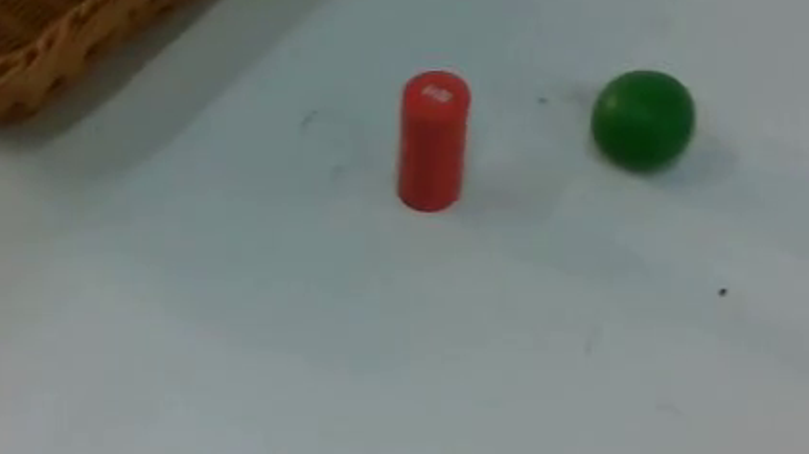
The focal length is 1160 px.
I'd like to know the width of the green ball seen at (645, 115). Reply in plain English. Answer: It's about 42 millimetres across.
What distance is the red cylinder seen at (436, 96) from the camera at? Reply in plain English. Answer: Roughly 472 millimetres.
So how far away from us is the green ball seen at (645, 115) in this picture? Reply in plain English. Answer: 495 millimetres, roughly.
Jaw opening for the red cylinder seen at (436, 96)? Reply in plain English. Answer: roughly 26 millimetres
